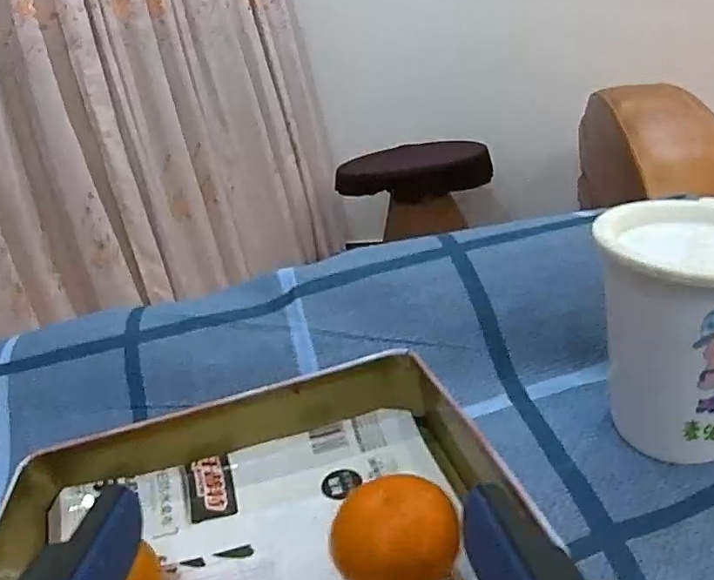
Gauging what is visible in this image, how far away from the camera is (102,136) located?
1.324m

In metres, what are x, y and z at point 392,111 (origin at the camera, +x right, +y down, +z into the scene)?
(0.177, -0.841, 2.408)

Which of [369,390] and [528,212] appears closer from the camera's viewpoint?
[369,390]

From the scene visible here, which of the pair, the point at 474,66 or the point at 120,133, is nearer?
the point at 120,133

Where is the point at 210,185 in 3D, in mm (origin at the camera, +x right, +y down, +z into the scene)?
(-504, -375, 1798)

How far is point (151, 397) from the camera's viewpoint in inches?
11.52

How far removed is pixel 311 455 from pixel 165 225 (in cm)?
144.8

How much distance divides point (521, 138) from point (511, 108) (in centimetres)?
14.1

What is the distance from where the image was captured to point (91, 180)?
126.1 cm

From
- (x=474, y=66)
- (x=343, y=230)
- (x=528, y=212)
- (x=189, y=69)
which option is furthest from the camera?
(x=343, y=230)

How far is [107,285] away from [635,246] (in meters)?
1.370

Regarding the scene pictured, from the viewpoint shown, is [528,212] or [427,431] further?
[528,212]

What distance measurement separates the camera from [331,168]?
100.15 inches

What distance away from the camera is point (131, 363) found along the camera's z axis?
11.90 inches

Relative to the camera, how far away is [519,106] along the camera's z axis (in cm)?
221.0

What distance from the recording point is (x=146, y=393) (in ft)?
0.964

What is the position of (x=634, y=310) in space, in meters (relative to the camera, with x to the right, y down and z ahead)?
(0.110, 0.005, 0.191)

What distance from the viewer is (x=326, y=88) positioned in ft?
8.000

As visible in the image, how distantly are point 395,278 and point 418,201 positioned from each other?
1757 mm

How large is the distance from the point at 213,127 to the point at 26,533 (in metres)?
1.876

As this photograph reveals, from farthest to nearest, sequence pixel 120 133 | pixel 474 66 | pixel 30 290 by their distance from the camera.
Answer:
1. pixel 474 66
2. pixel 120 133
3. pixel 30 290

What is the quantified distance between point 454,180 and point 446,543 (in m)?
1.879

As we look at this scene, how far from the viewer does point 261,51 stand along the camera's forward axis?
2.063 metres
